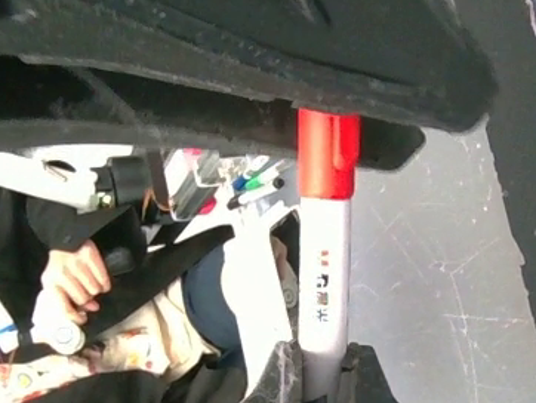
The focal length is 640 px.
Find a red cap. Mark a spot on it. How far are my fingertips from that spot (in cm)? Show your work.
Where the fingertips would meet: at (328, 355), depth ≈ 14.9 cm
Red cap: at (327, 131), depth ≈ 12.1 cm
Ahead = object depth - fingertip depth = 12.1 - 14.9 = -2.8 cm
Right of the fingertips ≈ 0.1 cm
Down from the fingertips ≈ -4.5 cm
Distance = √(ahead² + right² + down²) = √((-2.8)² + 0.1² + (-4.5)²) = 5.3 cm
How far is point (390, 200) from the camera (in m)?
0.458
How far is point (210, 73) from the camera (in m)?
0.100
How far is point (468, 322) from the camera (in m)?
0.401
